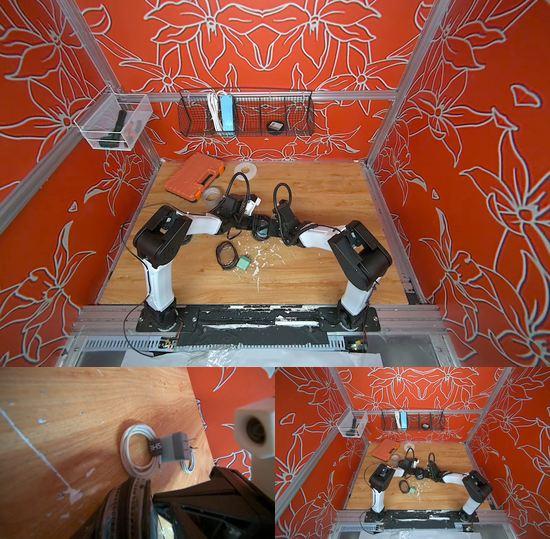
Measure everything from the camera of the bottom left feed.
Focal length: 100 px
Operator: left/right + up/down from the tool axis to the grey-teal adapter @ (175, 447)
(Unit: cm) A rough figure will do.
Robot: right by 6 cm; up by 3 cm
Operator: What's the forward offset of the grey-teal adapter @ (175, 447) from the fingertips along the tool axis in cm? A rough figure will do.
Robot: 7 cm
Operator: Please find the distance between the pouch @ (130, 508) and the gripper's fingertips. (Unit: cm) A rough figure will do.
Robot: 3 cm
